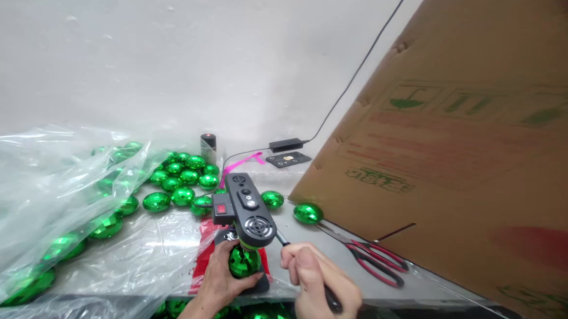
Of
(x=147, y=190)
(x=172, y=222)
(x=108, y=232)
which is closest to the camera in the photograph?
(x=108, y=232)

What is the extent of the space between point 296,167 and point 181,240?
0.458 meters

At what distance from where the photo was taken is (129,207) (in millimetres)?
303

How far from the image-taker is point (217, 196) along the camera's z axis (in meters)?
0.231

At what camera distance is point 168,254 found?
0.895 feet

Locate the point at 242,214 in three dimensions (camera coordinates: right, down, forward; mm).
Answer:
(-54, 101, 203)

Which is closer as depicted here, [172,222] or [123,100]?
[172,222]

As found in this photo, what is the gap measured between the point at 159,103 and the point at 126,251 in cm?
65.2

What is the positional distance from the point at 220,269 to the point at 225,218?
0.156 meters

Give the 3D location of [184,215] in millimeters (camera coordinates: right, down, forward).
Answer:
(-282, 221, 376)

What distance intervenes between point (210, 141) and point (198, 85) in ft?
0.931

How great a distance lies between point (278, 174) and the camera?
0.512 m

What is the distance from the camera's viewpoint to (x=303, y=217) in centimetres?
46.8

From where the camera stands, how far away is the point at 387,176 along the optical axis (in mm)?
416

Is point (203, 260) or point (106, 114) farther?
point (106, 114)

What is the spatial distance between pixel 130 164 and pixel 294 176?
48.0 cm

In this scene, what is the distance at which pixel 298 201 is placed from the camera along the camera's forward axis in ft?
1.758

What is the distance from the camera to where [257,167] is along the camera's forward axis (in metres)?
0.511

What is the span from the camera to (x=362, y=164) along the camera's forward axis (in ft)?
1.371

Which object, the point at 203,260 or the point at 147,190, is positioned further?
the point at 147,190

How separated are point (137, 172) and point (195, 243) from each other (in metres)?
0.272

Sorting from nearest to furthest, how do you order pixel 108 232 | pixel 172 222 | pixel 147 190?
pixel 108 232 < pixel 172 222 < pixel 147 190

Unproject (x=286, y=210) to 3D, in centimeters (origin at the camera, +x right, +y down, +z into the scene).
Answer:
(0.7, 22.0, 52.4)
